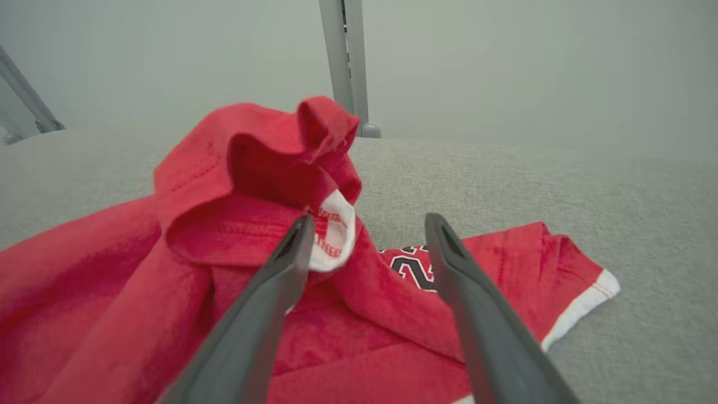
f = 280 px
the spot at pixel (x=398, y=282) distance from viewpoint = 0.128 m
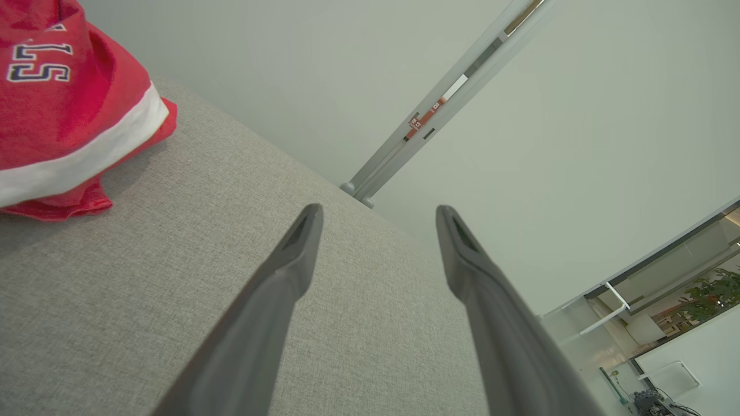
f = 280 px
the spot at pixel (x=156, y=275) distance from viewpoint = 0.188 m
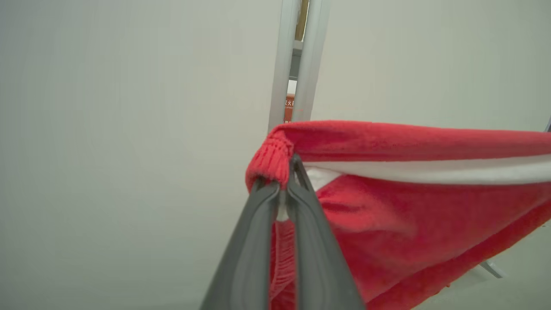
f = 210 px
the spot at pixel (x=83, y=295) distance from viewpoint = 0.452 m
